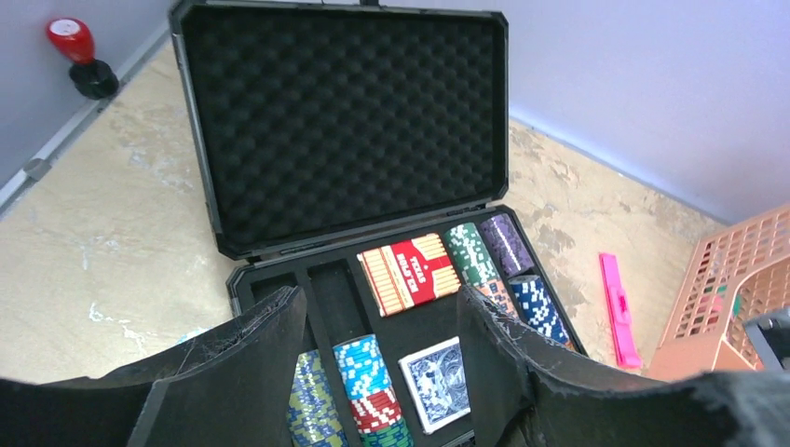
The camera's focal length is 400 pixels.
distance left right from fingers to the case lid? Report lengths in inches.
1.8 inches left
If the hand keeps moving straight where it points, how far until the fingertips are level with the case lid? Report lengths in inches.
10.8 inches
